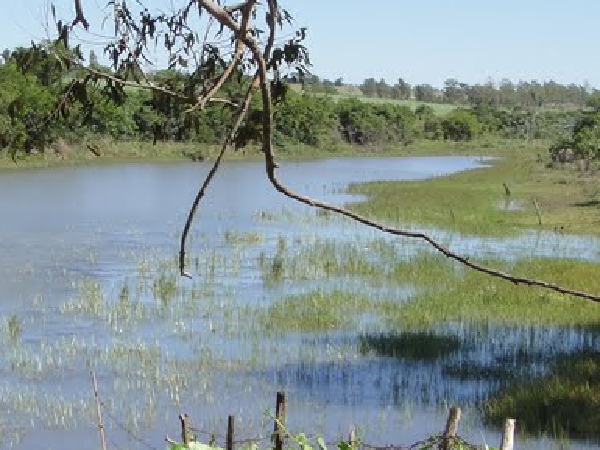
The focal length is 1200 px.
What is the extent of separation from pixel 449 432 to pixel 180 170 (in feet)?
149

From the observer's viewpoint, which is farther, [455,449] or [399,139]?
[399,139]

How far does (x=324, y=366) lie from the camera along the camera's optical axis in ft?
42.9

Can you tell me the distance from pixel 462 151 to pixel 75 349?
67.8m

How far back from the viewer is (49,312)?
51.8ft

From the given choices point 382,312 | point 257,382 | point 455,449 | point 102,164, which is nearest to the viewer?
point 455,449

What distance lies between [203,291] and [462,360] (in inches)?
212

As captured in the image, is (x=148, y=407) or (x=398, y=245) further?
(x=398, y=245)

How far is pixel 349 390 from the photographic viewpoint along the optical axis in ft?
39.8

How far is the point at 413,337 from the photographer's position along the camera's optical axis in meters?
14.7

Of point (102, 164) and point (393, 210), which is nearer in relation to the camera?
point (393, 210)

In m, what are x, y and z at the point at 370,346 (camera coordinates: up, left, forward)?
(-1.42, -0.81, 14.22)

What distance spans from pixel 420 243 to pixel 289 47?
21.2 meters

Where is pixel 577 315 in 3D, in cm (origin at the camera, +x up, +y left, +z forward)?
(-119, -361, 1624)

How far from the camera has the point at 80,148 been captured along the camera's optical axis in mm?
49638

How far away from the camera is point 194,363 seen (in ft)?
42.2

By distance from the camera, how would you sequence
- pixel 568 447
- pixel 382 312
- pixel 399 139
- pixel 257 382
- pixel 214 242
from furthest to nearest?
pixel 399 139 > pixel 214 242 > pixel 382 312 > pixel 257 382 > pixel 568 447

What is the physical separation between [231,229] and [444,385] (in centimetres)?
1518

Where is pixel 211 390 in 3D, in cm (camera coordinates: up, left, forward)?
(-163, 88, 1176)

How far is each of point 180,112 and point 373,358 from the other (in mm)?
9522

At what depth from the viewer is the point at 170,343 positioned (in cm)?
1406

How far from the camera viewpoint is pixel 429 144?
81.3 meters

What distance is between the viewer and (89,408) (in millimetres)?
10749
